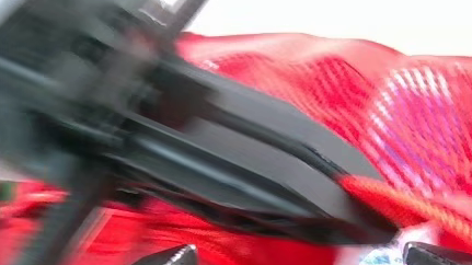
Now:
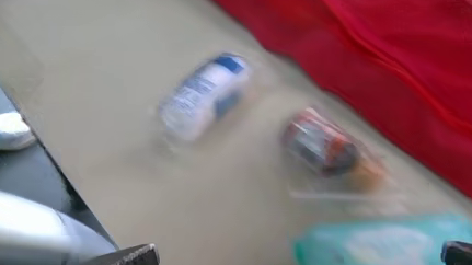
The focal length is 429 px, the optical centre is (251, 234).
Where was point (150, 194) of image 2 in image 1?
out of view
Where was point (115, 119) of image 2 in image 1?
out of view
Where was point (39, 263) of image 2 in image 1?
out of view
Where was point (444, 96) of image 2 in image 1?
out of view
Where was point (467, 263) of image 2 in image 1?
on the gripper
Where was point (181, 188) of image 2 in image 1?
out of view
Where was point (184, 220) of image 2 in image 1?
out of view
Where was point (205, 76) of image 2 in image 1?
out of view
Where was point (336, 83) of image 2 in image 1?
out of view
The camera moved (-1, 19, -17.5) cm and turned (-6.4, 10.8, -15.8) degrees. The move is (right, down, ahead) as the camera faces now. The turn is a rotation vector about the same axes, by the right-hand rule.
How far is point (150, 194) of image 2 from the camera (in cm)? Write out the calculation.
In image 1: out of view, so can't triangulate
Depth: about 24.7 cm
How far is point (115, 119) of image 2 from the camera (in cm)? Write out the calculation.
In image 1: out of view, so can't triangulate
Depth: about 27.4 cm
